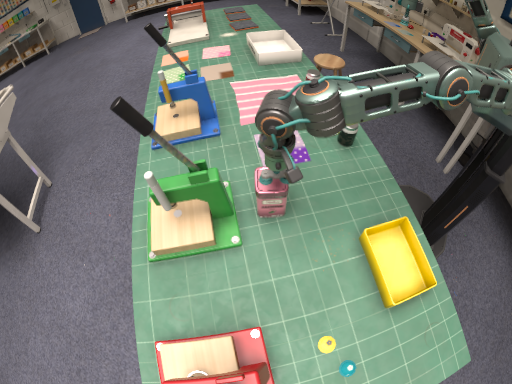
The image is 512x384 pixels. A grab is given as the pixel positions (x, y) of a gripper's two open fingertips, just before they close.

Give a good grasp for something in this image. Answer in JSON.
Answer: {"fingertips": [[344, 354], [350, 381]]}

